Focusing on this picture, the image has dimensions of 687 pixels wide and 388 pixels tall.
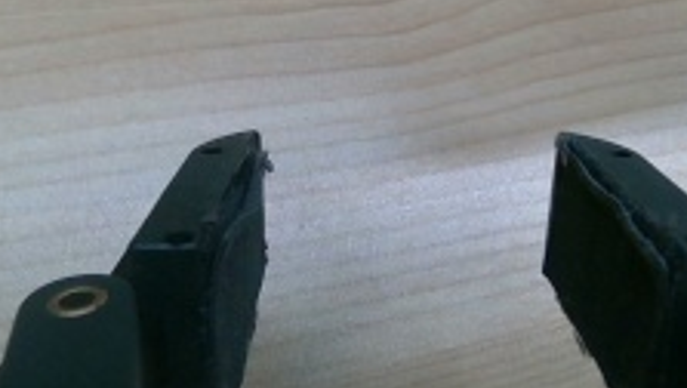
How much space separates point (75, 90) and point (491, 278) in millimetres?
97

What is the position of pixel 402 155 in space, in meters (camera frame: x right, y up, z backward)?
(0.013, 0.009, -0.147)

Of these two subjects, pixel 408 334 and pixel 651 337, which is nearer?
pixel 651 337

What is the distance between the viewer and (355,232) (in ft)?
0.452

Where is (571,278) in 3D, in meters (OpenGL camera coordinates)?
(0.032, -0.012, -0.096)

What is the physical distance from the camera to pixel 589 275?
9.0 centimetres

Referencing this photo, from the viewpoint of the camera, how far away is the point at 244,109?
14.7 cm

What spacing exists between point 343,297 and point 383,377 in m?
0.017

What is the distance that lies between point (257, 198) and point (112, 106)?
0.215 feet

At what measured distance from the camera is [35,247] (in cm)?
12.8

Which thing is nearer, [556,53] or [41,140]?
[41,140]

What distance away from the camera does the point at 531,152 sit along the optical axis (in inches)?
5.95

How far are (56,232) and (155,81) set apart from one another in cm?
3.9

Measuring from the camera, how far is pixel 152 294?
0.243ft

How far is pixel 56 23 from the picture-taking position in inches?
5.91

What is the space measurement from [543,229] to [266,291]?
0.060m

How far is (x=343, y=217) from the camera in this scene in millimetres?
139

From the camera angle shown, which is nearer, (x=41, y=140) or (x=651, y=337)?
(x=651, y=337)

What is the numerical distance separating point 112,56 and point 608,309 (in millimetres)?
115

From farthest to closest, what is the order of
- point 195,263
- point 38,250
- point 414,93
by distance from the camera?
1. point 414,93
2. point 38,250
3. point 195,263

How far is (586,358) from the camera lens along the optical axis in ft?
0.435

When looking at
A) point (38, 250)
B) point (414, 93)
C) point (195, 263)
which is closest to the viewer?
point (195, 263)

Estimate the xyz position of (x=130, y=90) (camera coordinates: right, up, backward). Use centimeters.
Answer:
(-4.6, 2.3, -14.5)
